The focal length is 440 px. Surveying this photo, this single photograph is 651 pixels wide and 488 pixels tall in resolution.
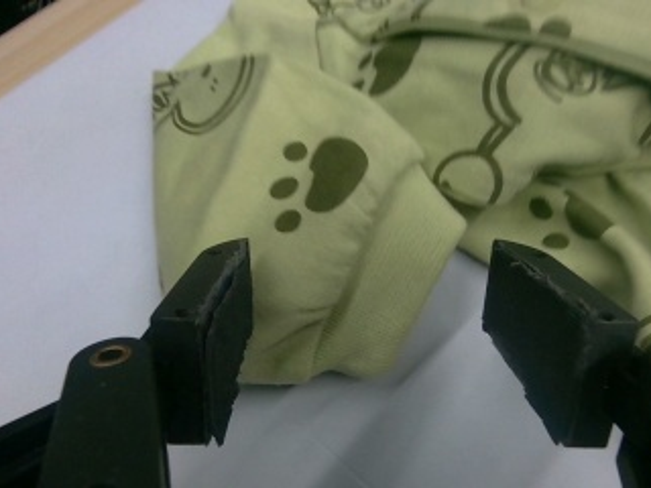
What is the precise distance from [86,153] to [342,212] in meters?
0.130

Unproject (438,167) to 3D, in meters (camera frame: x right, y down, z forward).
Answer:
(0.033, -0.022, 0.128)

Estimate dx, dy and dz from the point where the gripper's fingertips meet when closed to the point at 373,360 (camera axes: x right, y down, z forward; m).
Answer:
(0.001, 0.024, 0.003)

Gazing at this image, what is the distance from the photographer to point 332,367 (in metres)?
0.117

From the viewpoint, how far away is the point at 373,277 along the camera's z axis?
0.359 ft

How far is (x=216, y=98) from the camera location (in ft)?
0.418

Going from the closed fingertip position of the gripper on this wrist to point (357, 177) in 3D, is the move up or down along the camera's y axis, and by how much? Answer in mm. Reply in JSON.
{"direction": "up", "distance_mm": 23}

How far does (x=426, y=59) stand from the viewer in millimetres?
128

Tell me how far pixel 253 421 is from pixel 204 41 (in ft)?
0.526

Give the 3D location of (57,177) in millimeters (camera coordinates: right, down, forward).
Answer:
(-107, -27, 177)

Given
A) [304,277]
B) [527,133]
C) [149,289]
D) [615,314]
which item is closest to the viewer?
[615,314]

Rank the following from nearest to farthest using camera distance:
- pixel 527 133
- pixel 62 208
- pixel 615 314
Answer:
1. pixel 615 314
2. pixel 527 133
3. pixel 62 208

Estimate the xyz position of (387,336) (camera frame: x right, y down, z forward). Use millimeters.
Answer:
(16, 24, 114)

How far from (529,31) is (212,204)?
0.304 feet

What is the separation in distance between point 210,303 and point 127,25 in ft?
0.689

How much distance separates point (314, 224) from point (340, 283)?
0.016m

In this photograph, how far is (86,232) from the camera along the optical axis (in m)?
0.160

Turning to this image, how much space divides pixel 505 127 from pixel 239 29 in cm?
13.1

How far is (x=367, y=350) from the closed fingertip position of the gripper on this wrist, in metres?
0.022

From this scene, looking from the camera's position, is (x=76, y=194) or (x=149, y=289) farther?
(x=76, y=194)

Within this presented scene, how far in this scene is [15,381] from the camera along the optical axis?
137 mm

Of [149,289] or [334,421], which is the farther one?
[149,289]

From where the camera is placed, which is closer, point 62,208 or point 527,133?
point 527,133

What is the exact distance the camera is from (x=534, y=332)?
0.079m

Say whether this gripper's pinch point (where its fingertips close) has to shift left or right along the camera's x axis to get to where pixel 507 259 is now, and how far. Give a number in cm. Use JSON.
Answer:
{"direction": "right", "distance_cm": 2.5}

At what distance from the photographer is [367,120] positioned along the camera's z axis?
9.8 cm

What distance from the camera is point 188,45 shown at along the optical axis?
0.675 feet
